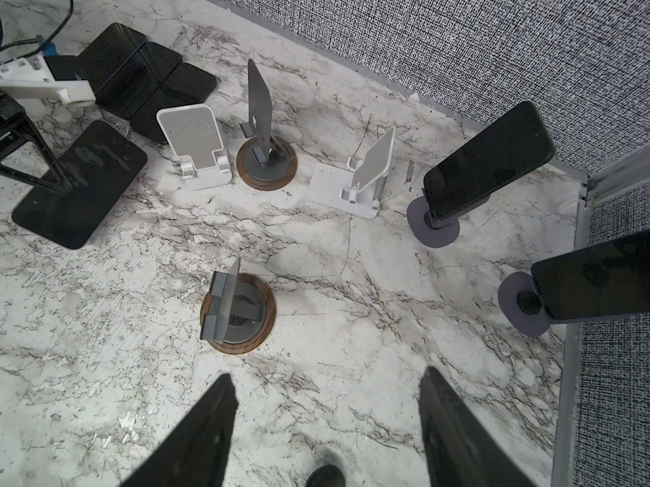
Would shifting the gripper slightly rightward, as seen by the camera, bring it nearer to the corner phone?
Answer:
Yes.
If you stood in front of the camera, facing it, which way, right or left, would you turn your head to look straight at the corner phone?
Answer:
Left.
